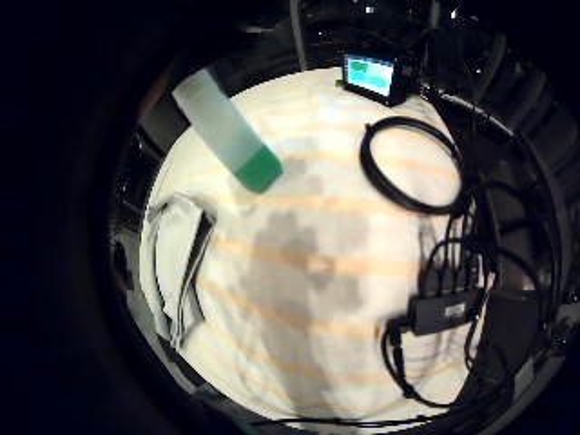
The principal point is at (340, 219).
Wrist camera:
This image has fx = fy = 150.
What distance is the surface at (287, 207) from the camera at (centimetres)? Format: JSON

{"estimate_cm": 16.3}

What's the distance from my viewpoint to the surface at (372, 263) (centimetres)? Format: JSON

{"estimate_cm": 14.1}

Can you measure the surface at (372, 263) to the surface at (450, 276) (centimetres)? Format: JSON

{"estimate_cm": 8.2}

